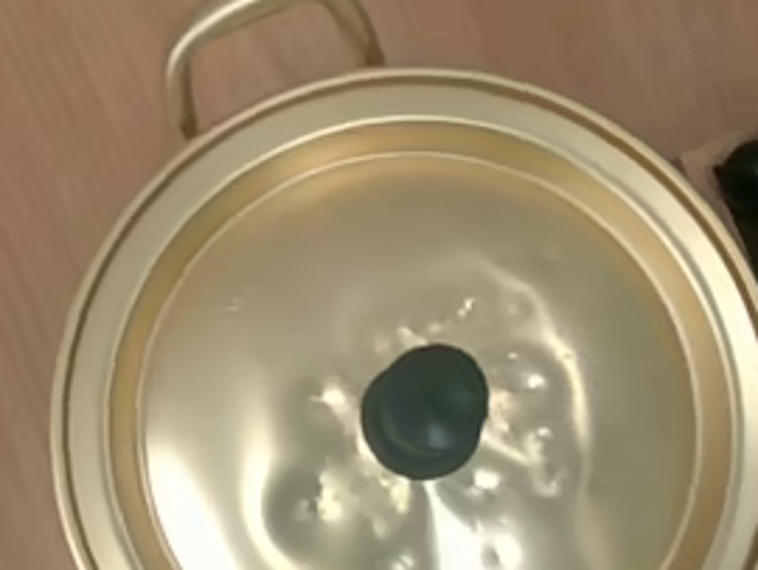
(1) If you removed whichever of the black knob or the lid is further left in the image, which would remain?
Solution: the black knob
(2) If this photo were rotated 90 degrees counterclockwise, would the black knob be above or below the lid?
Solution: above
